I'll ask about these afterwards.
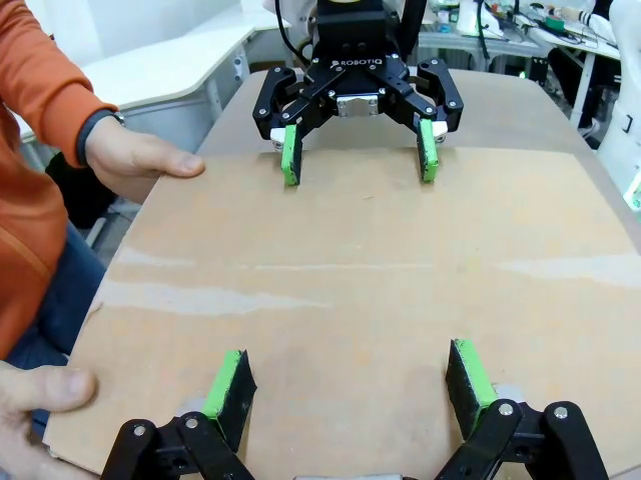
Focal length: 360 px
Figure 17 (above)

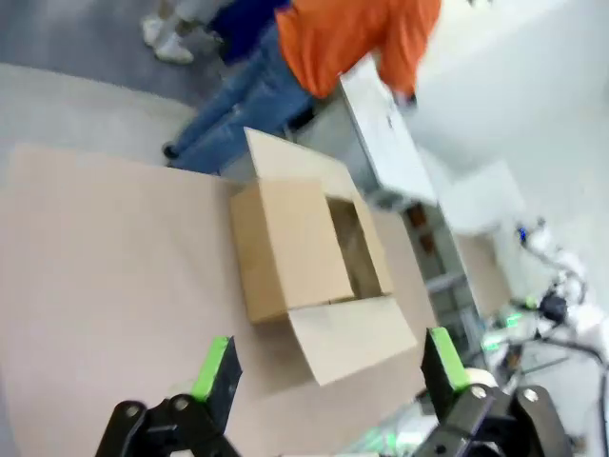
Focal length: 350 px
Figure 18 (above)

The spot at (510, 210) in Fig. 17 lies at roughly 211mm from the camera.
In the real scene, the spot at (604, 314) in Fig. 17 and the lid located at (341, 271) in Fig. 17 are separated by 143mm, point to point.
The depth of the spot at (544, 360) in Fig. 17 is 133mm.
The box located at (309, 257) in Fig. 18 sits 583mm from the camera.
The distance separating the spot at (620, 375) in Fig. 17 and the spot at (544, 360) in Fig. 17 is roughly 44mm.
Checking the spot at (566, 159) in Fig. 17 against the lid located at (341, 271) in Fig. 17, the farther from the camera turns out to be the spot at (566, 159) in Fig. 17.
